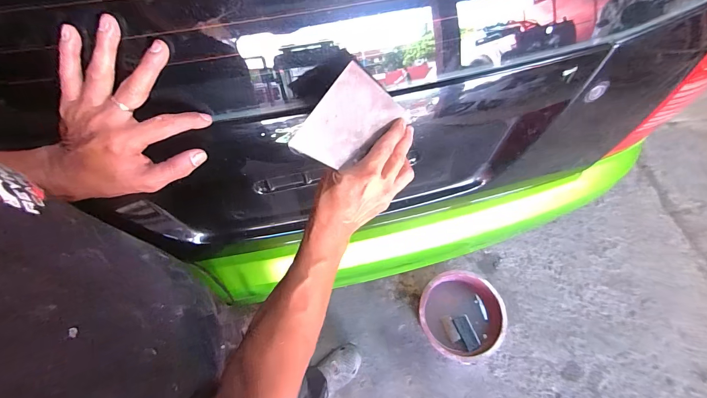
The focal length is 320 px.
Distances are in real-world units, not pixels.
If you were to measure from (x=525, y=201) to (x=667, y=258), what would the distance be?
4.224ft

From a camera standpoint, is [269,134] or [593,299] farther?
[593,299]

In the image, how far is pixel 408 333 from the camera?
1.266 meters

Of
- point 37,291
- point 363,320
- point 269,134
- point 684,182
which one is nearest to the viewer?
point 37,291

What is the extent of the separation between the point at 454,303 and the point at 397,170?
949 mm

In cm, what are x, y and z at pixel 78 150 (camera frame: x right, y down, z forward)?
(-25.4, -4.5, 29.7)

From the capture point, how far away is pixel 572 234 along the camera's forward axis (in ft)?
4.777

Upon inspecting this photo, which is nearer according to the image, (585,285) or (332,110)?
(332,110)

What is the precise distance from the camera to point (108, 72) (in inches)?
11.34

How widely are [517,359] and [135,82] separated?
147.0 cm

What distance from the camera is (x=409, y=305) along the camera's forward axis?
1.305m

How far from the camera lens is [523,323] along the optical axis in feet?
4.237

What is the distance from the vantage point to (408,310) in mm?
1296

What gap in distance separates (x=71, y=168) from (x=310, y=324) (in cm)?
27.5

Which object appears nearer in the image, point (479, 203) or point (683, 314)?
point (479, 203)

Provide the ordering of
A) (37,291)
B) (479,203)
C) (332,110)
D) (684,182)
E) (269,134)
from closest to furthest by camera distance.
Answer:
(37,291) < (332,110) < (269,134) < (479,203) < (684,182)

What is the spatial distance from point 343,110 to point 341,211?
0.351 ft

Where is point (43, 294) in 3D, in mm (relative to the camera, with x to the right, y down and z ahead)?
(-193, 59, 201)

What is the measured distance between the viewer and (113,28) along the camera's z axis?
0.898 ft

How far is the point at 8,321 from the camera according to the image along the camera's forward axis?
174mm

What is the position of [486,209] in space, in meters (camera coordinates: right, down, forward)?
(0.296, 0.023, 0.706)

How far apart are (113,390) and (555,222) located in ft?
5.507

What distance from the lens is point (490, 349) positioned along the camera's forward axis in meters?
1.040
